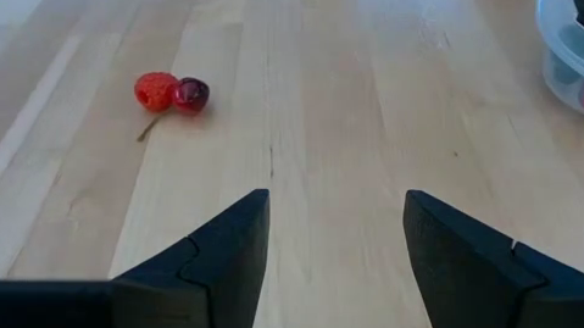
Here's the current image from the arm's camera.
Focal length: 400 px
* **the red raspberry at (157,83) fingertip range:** 17.2 cm.
